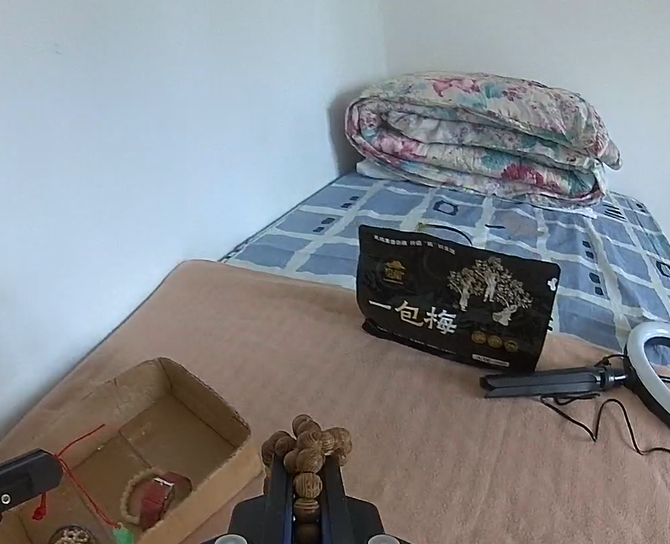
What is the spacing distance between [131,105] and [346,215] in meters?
0.526

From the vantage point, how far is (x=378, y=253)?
477 millimetres

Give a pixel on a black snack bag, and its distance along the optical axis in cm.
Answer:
(455, 312), 45.0 cm

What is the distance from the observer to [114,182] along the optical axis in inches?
20.90

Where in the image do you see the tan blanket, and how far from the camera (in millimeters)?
(526, 495), 312 millimeters

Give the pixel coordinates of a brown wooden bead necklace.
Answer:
[307, 451]

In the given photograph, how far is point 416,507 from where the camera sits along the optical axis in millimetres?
311

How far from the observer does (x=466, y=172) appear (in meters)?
1.036

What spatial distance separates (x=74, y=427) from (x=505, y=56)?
150.0 cm

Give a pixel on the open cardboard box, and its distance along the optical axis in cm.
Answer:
(196,387), 38.1 cm

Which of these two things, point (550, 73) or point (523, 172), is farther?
point (550, 73)

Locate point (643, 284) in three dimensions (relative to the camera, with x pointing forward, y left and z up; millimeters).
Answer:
(677, -645, 15)

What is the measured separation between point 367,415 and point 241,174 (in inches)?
22.50

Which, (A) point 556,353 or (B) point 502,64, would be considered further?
(B) point 502,64

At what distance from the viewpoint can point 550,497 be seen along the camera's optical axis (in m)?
0.306

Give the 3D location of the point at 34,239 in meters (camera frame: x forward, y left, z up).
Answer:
(0.422, 0.380, 0.063)

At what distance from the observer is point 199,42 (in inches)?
24.28

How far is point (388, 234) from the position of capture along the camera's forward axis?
0.460 meters

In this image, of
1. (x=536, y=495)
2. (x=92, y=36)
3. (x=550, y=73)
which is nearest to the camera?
(x=536, y=495)

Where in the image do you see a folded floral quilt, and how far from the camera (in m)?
[479, 138], 0.981 m

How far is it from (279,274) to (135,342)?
24.9cm

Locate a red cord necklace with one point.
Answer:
(123, 537)

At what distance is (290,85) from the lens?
896mm
